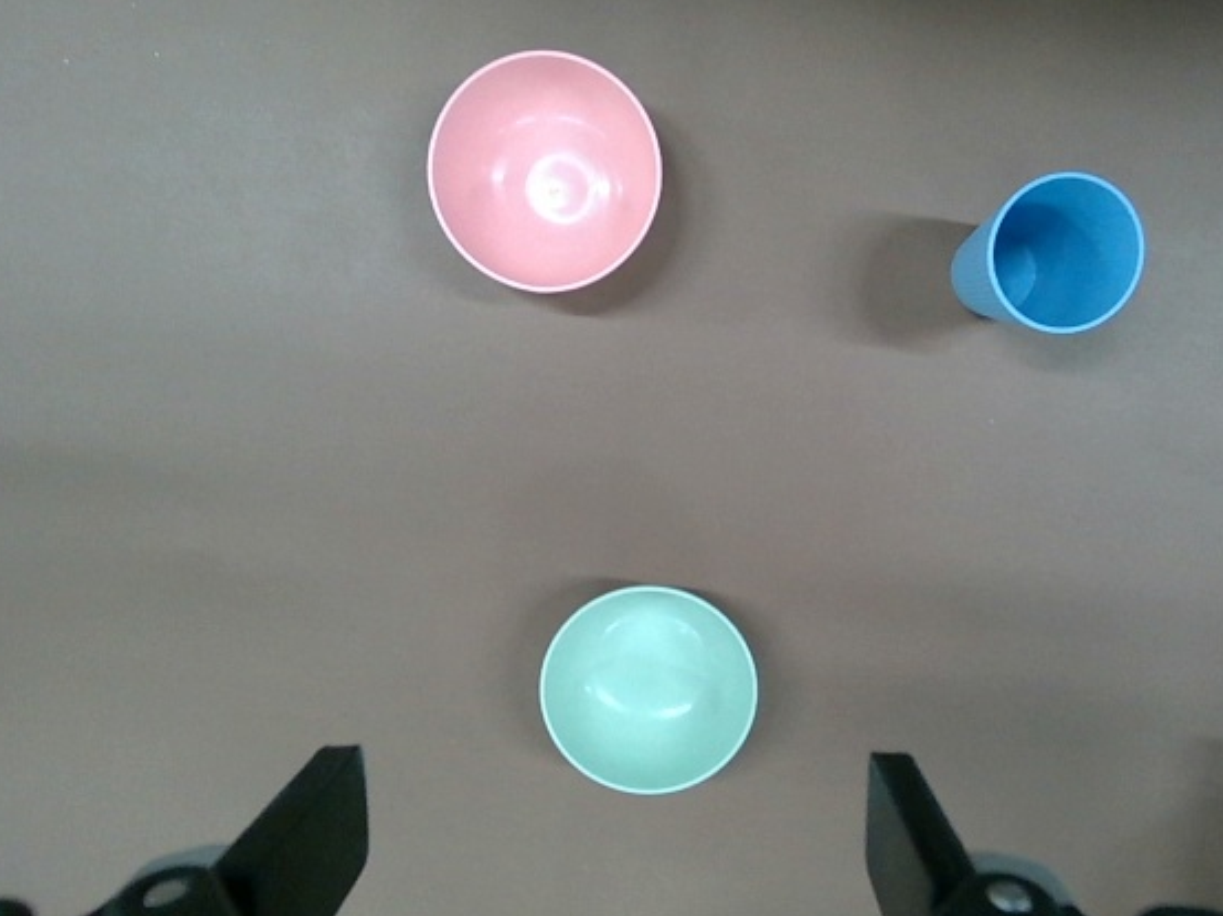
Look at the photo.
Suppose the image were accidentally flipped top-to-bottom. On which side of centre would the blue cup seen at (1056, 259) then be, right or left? right
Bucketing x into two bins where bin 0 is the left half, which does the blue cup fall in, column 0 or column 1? column 1
